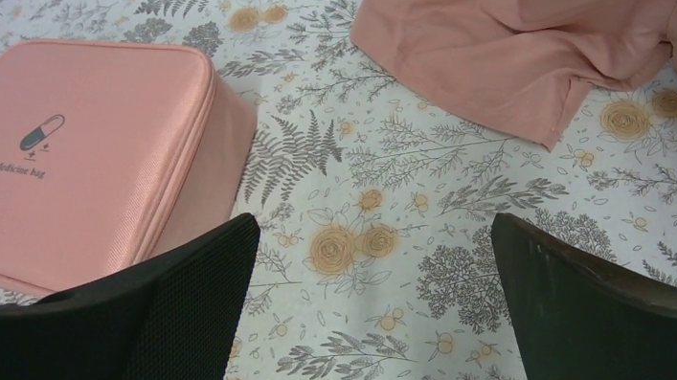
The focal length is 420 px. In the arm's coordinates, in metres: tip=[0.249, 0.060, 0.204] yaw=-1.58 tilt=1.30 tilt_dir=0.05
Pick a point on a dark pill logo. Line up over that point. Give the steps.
Dark pill logo: at (53, 123)
Going straight down, the gripper lands at: (426, 297)
Offset right in the image ≈ -0.295 m
Offset up in the image ≈ 0.132 m
Image right, in the arm's axes = (cos(yaw), sin(yaw)) = (cos(-1.58), sin(-1.58)) = (-0.009, -1.000)
Image up, in the arm's axes = (-sin(yaw), cos(yaw)) = (1.000, -0.009)
Move = offset right · image right + offset up · image up = -0.295 · (-0.009, -1.000) + 0.132 · (1.000, -0.009) = (0.135, 0.294) m
New position = tip + move = (0.249, 0.060) + (0.135, 0.294) = (0.384, 0.354) m
Distance to move = √(0.135² + 0.294²) = 0.324 m
Lined up before moving (within 0.02 m)? 0.324 ≥ 0.02, so no
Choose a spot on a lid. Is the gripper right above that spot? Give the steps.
Lid: at (84, 112)
Going straight down, the gripper lands at: (426, 297)
Offset right in the image ≈ -0.268 m
Offset up in the image ≈ 0.141 m
Image right, in the arm's axes = (cos(yaw), sin(yaw)) = (cos(-1.58), sin(-1.58)) = (-0.009, -1.000)
Image up, in the arm's axes = (-sin(yaw), cos(yaw)) = (1.000, -0.009)
Move = offset right · image right + offset up · image up = -0.268 · (-0.009, -1.000) + 0.141 · (1.000, -0.009) = (0.143, 0.267) m
New position = tip + move = (0.249, 0.060) + (0.143, 0.267) = (0.392, 0.327) m
Distance to move = √(0.143² + 0.267²) = 0.303 m
Lined up (within 0.02 m)? 0.303 ≥ 0.02, so no
